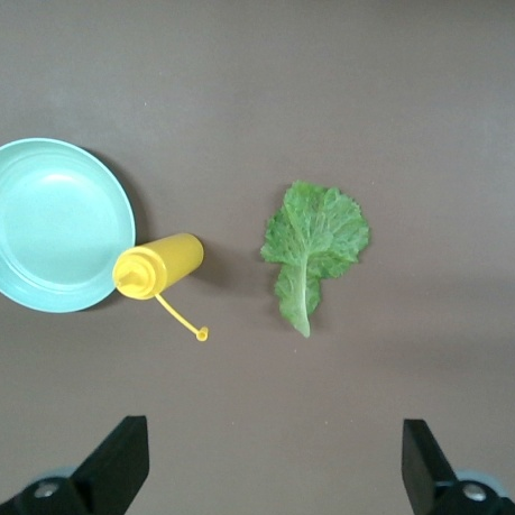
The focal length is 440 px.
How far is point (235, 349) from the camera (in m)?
0.54
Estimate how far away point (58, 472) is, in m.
0.58
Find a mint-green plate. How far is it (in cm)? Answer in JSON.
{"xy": [47, 213], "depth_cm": 50.4}
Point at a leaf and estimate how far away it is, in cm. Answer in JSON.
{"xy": [319, 232], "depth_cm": 49.2}
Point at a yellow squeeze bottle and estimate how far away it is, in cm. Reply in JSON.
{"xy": [156, 264], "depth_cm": 37.8}
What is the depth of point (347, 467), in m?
0.57
